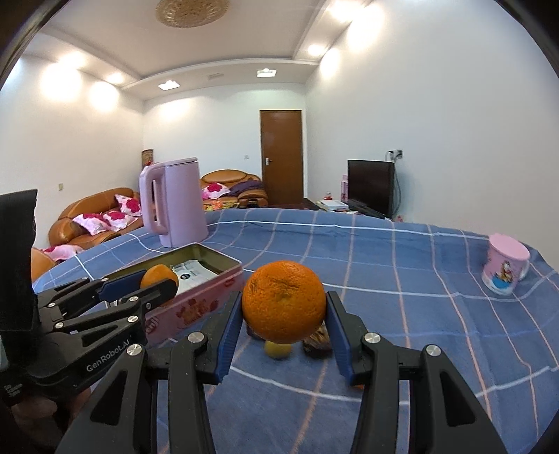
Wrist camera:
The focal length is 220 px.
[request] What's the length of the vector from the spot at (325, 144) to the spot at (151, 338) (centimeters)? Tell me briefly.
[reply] Close to 343 cm.
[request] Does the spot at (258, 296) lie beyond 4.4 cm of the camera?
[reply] Yes
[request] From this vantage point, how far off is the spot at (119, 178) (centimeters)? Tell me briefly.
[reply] Roughly 287 cm from the viewpoint.
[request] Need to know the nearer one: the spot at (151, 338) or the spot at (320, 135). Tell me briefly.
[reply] Pretty sure it's the spot at (151, 338).
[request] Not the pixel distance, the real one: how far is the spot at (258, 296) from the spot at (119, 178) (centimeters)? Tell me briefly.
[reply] 412 cm
